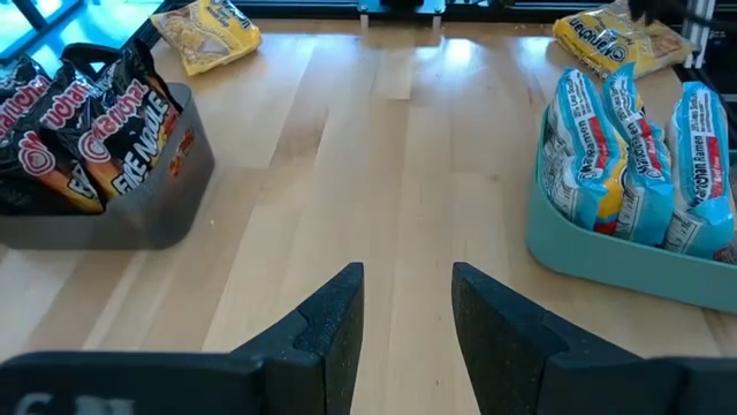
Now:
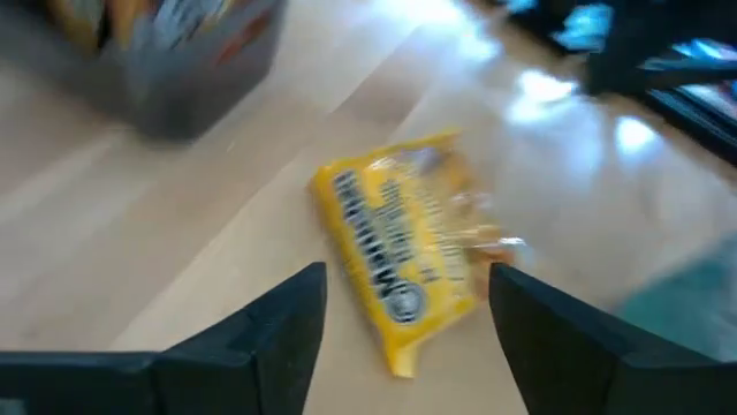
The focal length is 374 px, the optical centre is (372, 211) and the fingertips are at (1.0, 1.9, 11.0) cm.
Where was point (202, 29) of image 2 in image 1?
[154, 161]
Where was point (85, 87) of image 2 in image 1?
[106, 235]
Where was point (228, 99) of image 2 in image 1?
[197, 194]
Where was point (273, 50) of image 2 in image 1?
[209, 146]
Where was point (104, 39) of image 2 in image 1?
[104, 202]
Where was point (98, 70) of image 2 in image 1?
[108, 220]
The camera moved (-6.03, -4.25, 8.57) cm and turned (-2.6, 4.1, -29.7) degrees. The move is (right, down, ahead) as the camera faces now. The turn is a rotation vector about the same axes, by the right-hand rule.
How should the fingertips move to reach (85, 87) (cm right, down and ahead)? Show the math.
In image 1: (106, 235)
Lens distortion: small
Without the rotation = (106, 235) rotated by (2.6, -4.1, 29.7) degrees = (92, 69)
Disparity in y = 69 - 87 = -18 px
Pixels from centre = 69 - 211 = -142 px
Depth = (focal length * move down - pixels from centre * move ahead) / disparity = (374 * (-4.25) - (-142) * 8.57) / (-18) = (-1589.5 - (-1216.94)) / (-18) = -372.56 / (-18) = 20.7 cm
Right of the camera ≈ -16.1 cm
Down from the camera ≈ -6.9 cm
From the fingertips = (right, down, depth) - fingertips = (-16.1, -6.9, 20.7) - (1.0, 1.9, 11.0) = (-17.1, -8.8, 9.7) cm
Would closing now pinch that exact spot? no
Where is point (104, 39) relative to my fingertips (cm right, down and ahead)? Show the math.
In image 1: (104, 202)
Lens distortion: small
Without the rotation = (104, 202) rotated by (2.6, -4.1, 29.7) degrees = (107, 37)
Disparity in x = 107 - 104 = 3 px, too small to triangulate
Estimated depth ≈ 17.8 cm
Right of the camera ≈ -12.9 cm
Down from the camera ≈ -8.3 cm
From the fingertips = (right, down, depth) - fingertips = (-12.9, -8.3, 17.8) - (1.0, 1.9, 11.0) = (-13.9, -10.2, 6.8) cm
Would closing now pinch that exact spot? no
